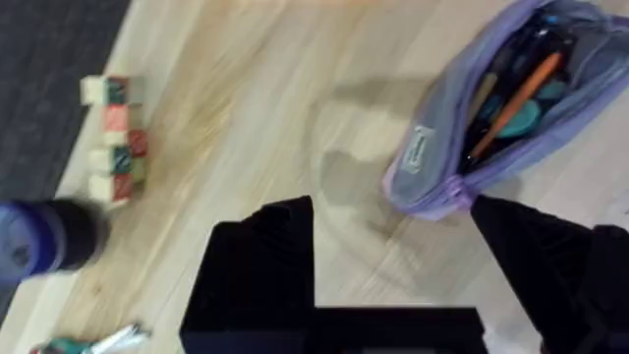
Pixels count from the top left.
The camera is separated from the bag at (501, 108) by 0.305 m.
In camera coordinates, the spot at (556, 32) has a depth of 0.292 m.
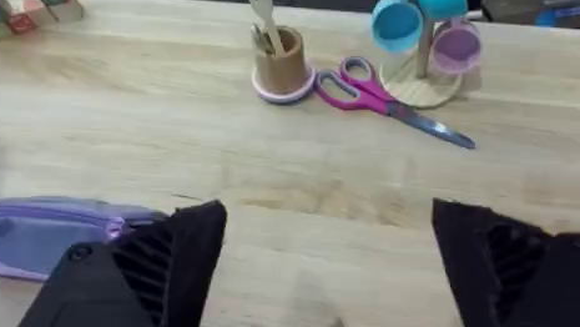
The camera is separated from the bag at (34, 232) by 0.426 m.
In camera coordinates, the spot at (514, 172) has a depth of 0.480 m.
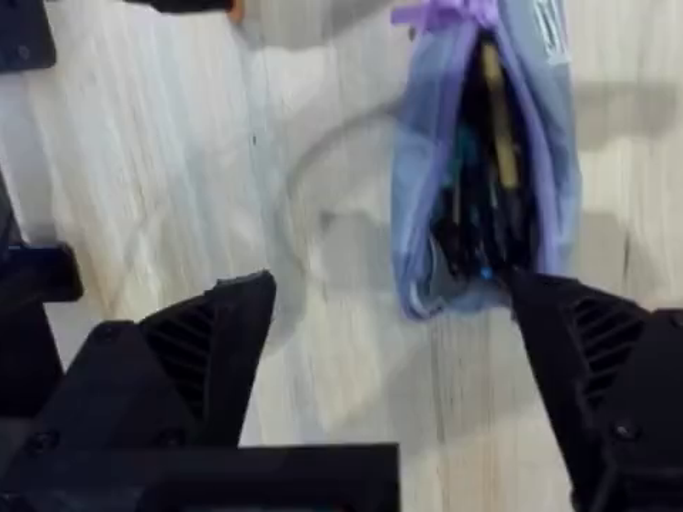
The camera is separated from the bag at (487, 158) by 0.294 m.
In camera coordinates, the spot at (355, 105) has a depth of 0.340 m.
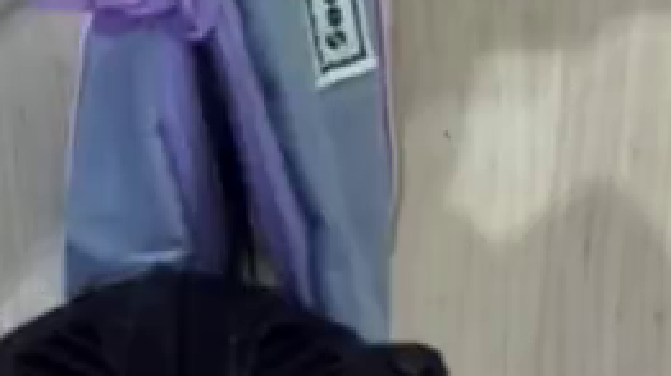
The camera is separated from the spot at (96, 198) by 0.188 m.
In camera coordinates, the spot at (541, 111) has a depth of 0.278 m.
